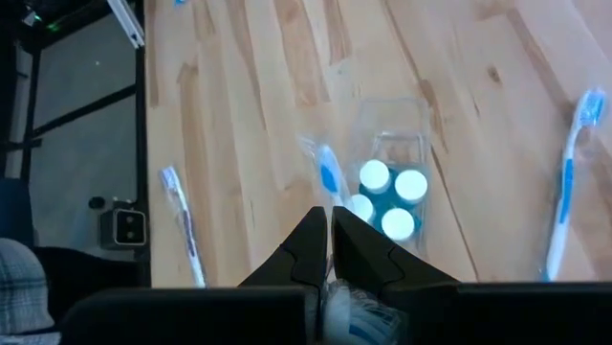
> Exceeds 1 centimetre in width: the white cylinder at (375, 176)? (Y/N)
Y.
> The white cylinder at (375, 176) is how far from the camera? (in cm)
Looking through the camera, the white cylinder at (375, 176) is about 23.7 centimetres away.
> What's the camera's distance to the toothbrush at (591, 104)? (in cm)
Seen from the camera, the toothbrush at (591, 104) lies at a depth of 27.6 centimetres.
> how far away is the plaid sleeve at (24, 314) from the camera in this shot
(in cm)
In camera coordinates, the plaid sleeve at (24, 314) has a depth of 56.2 centimetres.
> what is distance between the white cylinder at (375, 176) and the plaid sleeve at (24, 314)
(in cm)
The actual distance between the white cylinder at (375, 176) and the plaid sleeve at (24, 314) is close to 70.1 centimetres.
